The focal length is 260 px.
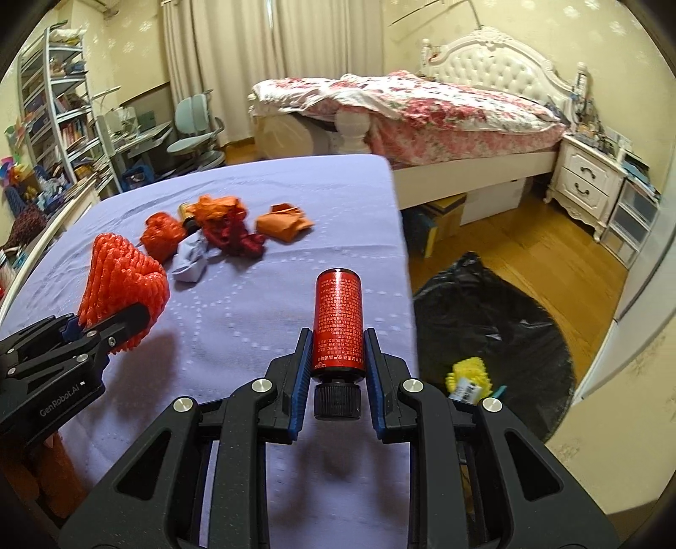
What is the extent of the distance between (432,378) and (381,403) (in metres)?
0.308

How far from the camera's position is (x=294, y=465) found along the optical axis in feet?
0.346

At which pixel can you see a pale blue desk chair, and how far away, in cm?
(196, 126), 190.9 cm

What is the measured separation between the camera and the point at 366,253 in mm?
217

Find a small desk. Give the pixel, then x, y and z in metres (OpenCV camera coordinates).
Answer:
(143, 138), at (-1.542, -1.057, 1.402)

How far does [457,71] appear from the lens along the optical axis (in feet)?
6.001

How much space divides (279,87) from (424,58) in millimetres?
1929

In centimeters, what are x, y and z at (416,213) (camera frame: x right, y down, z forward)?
(31.9, -24.4, 102.4)

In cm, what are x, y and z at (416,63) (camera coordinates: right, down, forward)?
(94.0, -254.8, 229.5)

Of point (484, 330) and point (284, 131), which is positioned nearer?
point (484, 330)

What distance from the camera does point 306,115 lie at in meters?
0.763

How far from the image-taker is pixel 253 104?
1694 mm

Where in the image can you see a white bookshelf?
(55,93)

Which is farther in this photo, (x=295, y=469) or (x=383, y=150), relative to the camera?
(x=383, y=150)

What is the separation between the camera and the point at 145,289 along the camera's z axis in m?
0.123

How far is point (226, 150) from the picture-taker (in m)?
2.469

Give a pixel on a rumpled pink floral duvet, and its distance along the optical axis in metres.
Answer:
[444,107], 0.687 metres

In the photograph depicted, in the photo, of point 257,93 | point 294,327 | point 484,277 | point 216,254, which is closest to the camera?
point 294,327

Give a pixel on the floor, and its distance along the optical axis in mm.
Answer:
[549, 253], 1051 mm

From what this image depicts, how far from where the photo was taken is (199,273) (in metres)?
0.211

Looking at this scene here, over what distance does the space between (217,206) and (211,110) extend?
2.550 m

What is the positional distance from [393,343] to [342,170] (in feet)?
0.899
